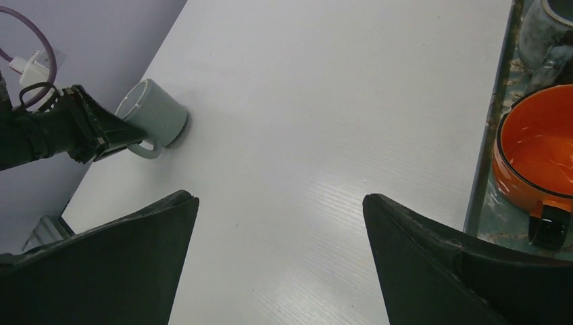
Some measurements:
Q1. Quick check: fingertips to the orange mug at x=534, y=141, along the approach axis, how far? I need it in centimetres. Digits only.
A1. 10.9

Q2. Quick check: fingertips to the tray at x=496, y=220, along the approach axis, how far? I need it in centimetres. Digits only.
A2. 5.2

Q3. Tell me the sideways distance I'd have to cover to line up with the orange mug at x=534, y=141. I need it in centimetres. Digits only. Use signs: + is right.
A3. 24.0

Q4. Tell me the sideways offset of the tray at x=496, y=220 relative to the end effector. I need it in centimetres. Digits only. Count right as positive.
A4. 20.5

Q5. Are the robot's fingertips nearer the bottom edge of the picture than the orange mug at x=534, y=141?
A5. yes

